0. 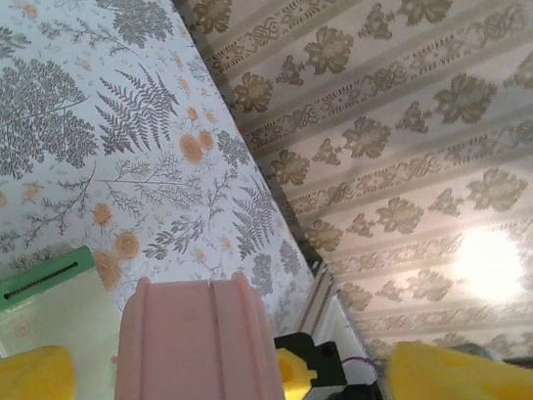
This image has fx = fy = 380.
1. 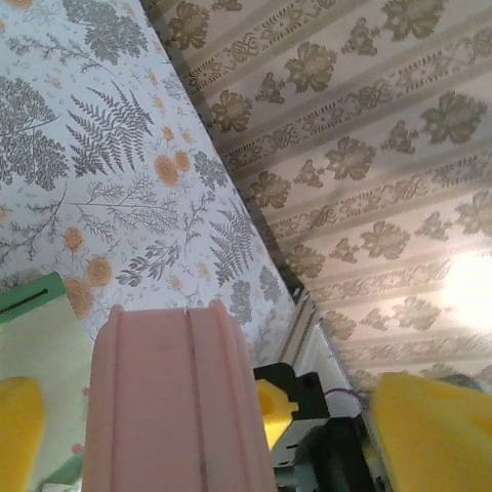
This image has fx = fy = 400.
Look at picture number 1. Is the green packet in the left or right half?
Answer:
left
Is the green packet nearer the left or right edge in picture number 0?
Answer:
left
